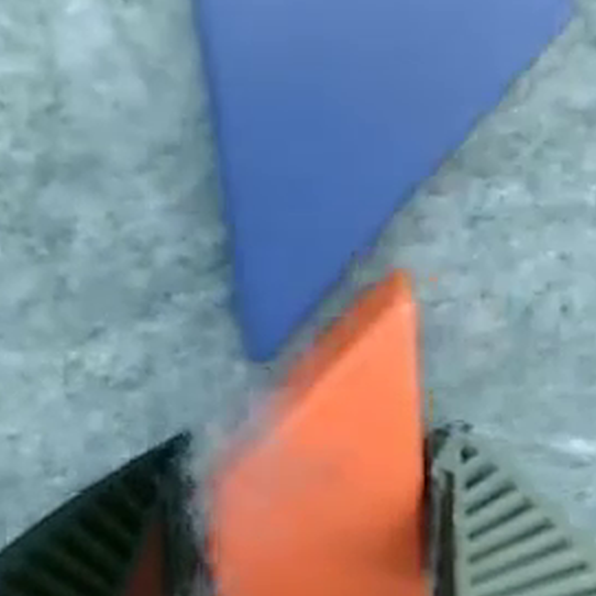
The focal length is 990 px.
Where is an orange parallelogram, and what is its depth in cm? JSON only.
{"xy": [313, 537], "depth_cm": 12.4}
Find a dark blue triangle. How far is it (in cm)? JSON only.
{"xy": [372, 14], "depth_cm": 10.7}
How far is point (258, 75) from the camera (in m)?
0.109
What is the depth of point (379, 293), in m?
0.122
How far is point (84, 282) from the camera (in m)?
0.124
